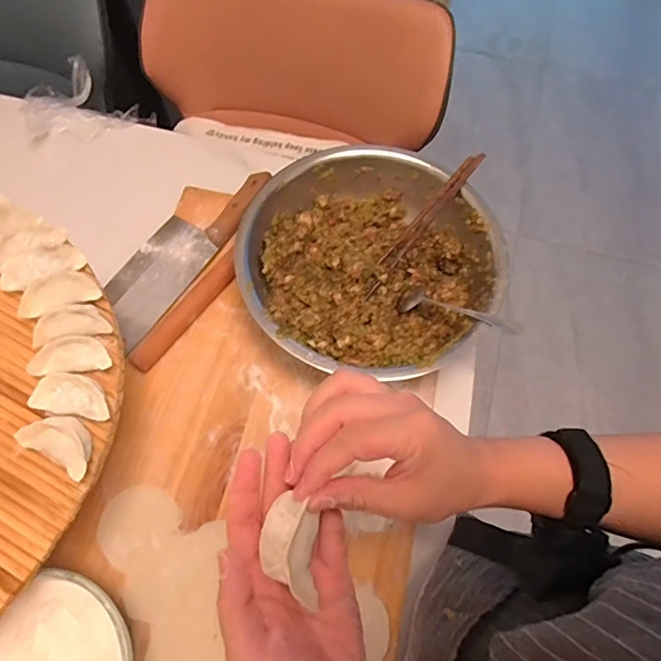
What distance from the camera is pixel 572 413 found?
133.5 cm

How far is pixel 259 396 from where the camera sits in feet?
1.835

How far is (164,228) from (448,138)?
1.249 m

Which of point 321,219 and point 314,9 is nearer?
point 321,219

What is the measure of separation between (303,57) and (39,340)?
1.804 feet

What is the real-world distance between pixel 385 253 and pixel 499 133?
1.285 metres

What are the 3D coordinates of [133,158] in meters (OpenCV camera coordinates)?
(-0.287, -0.250, 0.724)

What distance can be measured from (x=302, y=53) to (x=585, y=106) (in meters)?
1.503

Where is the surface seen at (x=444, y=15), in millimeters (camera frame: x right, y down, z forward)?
(151, -417, 657)

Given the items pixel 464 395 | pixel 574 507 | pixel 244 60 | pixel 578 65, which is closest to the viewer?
pixel 574 507

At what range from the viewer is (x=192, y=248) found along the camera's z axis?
24.54 inches

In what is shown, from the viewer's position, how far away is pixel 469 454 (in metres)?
0.297

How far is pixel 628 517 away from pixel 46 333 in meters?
0.472

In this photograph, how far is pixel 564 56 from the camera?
74.51 inches

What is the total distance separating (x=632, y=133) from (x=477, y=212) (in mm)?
1491

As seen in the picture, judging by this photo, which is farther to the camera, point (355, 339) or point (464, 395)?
point (464, 395)

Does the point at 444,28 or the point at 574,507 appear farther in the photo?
the point at 444,28

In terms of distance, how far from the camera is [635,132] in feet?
5.530

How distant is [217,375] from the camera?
1.858ft

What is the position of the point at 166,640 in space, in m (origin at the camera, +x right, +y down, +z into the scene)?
(-0.154, 0.290, 0.466)

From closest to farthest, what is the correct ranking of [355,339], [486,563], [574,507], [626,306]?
[574,507] < [486,563] < [355,339] < [626,306]

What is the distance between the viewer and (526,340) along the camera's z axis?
4.623 feet

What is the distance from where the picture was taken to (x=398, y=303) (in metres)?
0.584
